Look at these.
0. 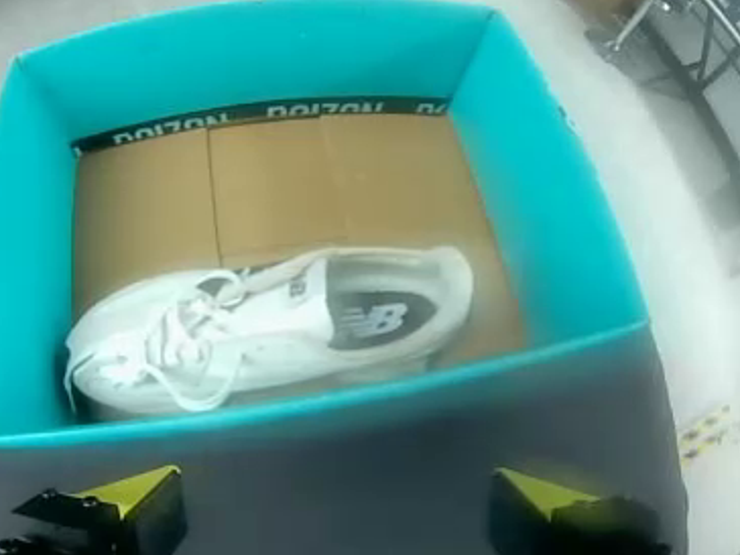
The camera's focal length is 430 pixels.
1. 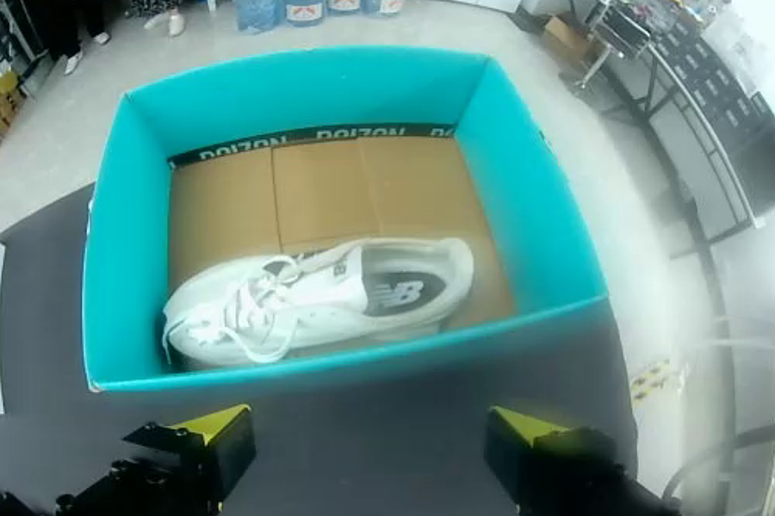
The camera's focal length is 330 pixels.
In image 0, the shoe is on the left.
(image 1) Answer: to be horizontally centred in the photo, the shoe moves right.
